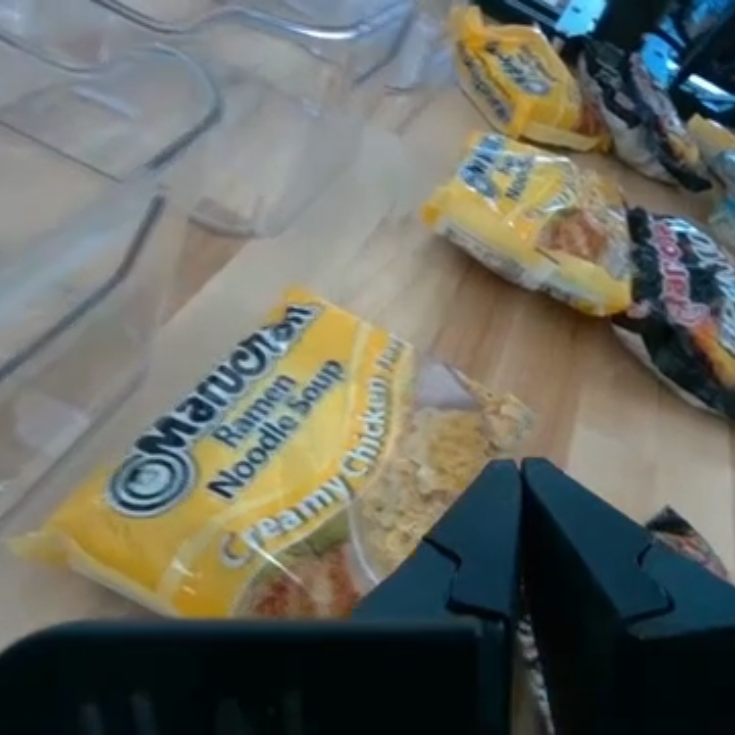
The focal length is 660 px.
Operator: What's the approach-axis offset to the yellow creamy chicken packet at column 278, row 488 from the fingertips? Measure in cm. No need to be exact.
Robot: It's 7 cm.
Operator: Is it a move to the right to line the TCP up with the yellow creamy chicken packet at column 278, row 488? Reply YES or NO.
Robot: NO
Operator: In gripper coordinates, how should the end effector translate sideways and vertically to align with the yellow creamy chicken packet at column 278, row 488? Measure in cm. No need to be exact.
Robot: It's 6 cm left and 4 cm down in the gripper's frame.
